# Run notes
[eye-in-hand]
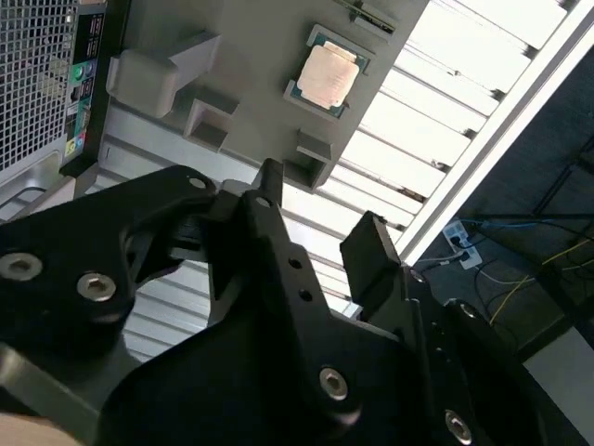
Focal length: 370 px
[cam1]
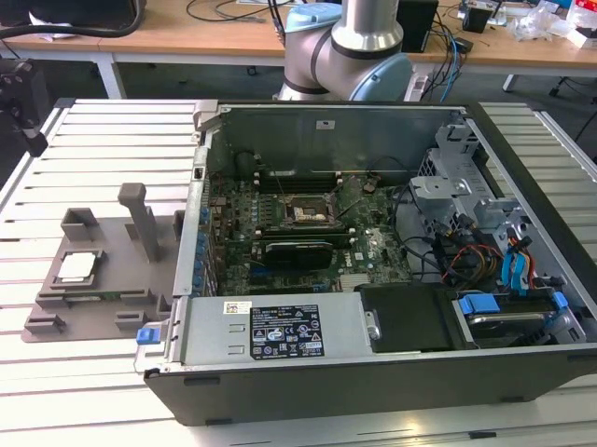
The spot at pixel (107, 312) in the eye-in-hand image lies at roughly 6.0 centimeters from the camera.
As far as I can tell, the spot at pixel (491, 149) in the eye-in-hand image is 35.6 centimeters from the camera.
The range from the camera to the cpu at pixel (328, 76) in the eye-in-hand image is 30.7 centimeters.
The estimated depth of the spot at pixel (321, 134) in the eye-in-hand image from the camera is 34.9 centimeters.
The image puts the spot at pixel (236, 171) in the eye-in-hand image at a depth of 37.9 centimeters.
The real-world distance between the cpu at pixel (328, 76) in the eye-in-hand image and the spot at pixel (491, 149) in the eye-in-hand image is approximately 17.9 centimeters.
